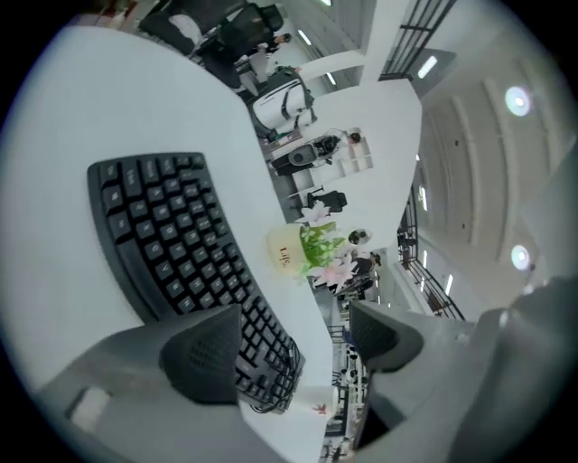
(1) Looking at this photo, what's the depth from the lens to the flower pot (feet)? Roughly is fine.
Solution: ~1 foot
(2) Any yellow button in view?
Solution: No
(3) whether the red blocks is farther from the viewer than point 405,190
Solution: Not in this picture
